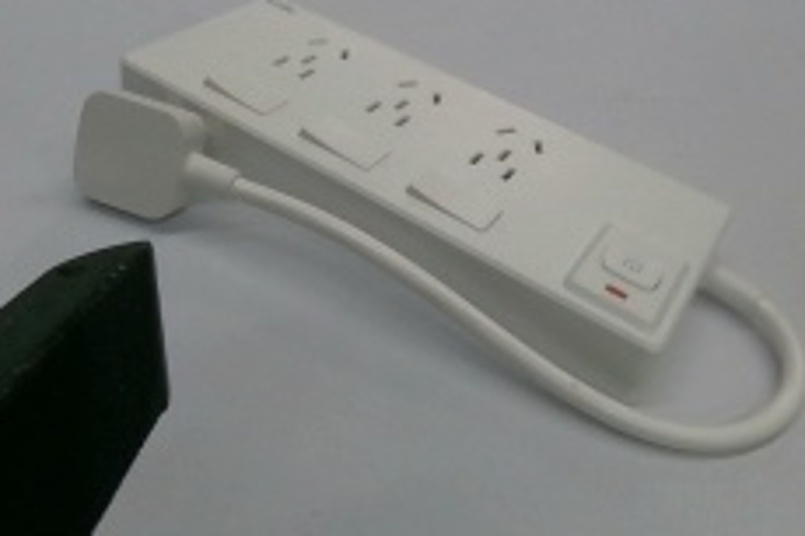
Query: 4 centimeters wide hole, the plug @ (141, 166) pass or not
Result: no
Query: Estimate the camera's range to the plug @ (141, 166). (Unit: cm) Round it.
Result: It's about 24 centimeters away.
